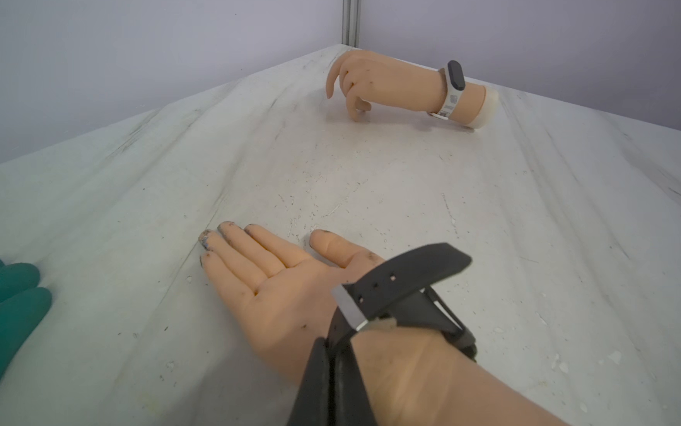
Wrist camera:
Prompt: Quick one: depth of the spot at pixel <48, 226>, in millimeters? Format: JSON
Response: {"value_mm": 214}

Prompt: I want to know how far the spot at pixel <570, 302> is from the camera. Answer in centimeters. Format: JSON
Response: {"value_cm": 19.0}

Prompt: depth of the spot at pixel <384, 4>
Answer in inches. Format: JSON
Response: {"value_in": 22.4}

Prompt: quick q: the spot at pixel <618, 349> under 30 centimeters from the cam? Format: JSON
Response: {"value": true}

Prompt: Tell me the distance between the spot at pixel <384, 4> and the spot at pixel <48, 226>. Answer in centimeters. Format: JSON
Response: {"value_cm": 66.5}

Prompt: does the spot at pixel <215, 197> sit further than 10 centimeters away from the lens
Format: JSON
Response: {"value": true}

